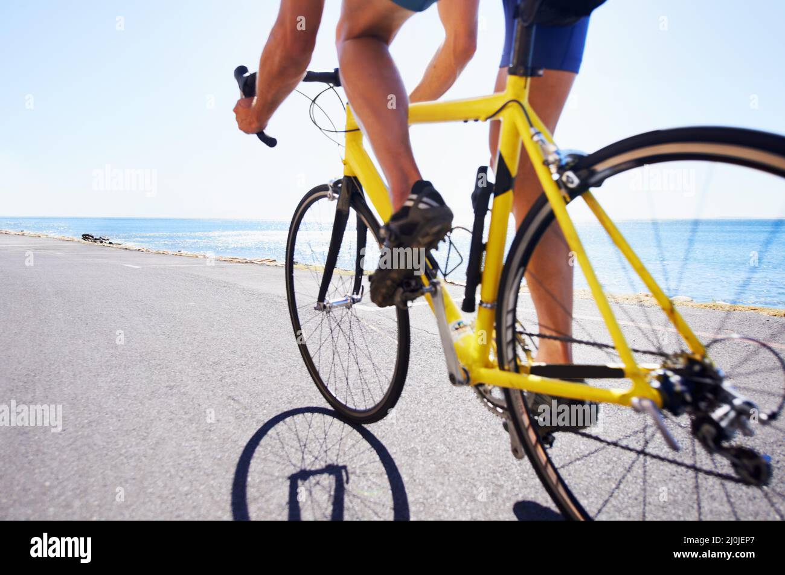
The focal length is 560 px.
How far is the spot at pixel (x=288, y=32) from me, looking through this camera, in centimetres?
116.5

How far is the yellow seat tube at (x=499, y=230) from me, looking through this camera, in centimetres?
100.4

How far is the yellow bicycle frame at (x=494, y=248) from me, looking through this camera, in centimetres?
101.3

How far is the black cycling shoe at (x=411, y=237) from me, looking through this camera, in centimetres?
100.0

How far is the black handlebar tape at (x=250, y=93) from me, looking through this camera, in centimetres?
135.7

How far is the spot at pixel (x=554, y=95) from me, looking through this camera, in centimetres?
114.4

